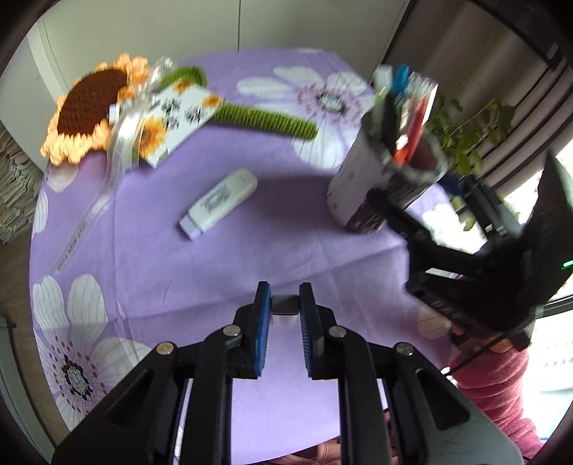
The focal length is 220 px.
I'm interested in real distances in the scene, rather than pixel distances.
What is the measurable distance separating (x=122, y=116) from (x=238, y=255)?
18.7 cm

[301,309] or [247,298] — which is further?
[247,298]

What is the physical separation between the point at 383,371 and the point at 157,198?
22.5 centimetres

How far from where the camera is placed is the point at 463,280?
97mm

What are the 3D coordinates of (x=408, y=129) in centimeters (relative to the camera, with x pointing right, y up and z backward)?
(8.7, 7.5, -12.8)

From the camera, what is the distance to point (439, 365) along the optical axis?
16.7cm

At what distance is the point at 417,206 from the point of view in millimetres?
229

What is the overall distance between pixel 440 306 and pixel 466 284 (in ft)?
0.071

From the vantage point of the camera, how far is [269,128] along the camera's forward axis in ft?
0.744

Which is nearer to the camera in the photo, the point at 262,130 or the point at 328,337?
the point at 328,337

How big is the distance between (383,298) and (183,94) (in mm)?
310

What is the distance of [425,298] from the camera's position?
10.4 cm

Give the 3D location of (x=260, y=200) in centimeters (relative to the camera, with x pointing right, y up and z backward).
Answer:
(-2.6, 3.1, -20.3)

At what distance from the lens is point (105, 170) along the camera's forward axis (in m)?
0.191

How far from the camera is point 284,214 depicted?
0.202 metres

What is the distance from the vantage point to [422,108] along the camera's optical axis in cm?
11.3

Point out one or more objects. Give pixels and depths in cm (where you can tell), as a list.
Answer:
- clear ribbon (118,142)
- white correction-tape dispenser (220,201): 18.0 cm
- pink sleeve (497,386)

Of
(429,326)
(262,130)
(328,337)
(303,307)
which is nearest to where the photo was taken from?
(328,337)
